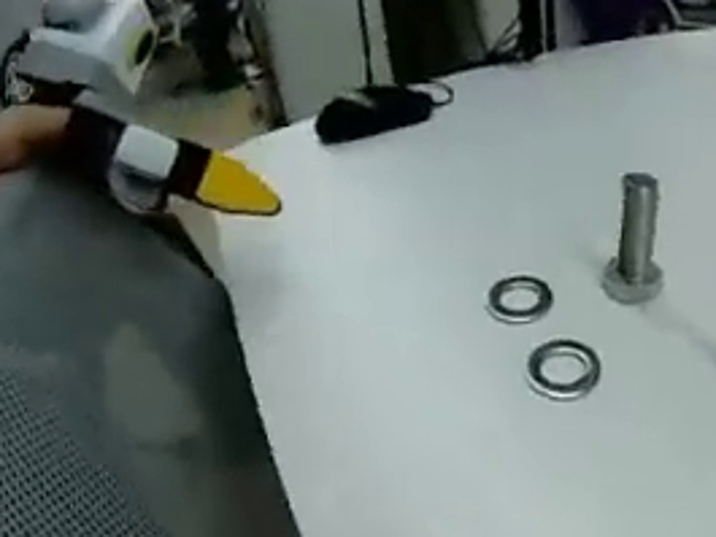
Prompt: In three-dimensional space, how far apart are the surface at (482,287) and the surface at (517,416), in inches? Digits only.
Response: 3.6

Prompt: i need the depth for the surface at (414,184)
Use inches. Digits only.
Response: 16.7

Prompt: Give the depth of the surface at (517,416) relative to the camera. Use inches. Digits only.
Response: 9.3

